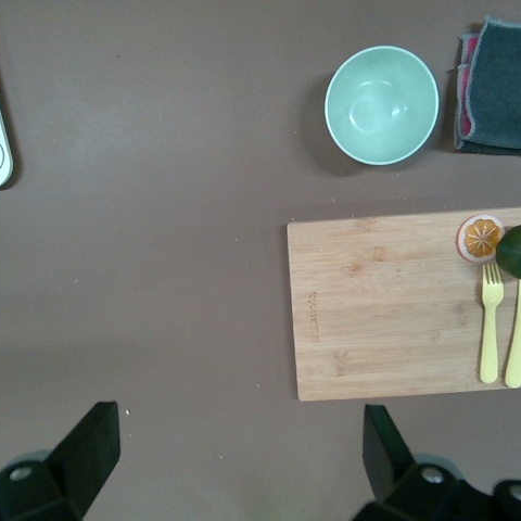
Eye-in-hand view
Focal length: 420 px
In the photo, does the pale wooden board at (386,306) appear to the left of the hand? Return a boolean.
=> false
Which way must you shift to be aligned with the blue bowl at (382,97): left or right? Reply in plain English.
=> Horizontally, the blue bowl at (382,97) is offset from the gripper to the right.
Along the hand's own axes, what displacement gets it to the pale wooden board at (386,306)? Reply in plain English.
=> In the end effector's own frame, reaching the pale wooden board at (386,306) takes a move of 15.7 cm right, 3.7 cm down and 35.7 cm forward.
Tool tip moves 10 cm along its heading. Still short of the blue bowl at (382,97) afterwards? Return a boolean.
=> true
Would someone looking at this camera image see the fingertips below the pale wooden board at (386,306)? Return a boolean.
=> True.
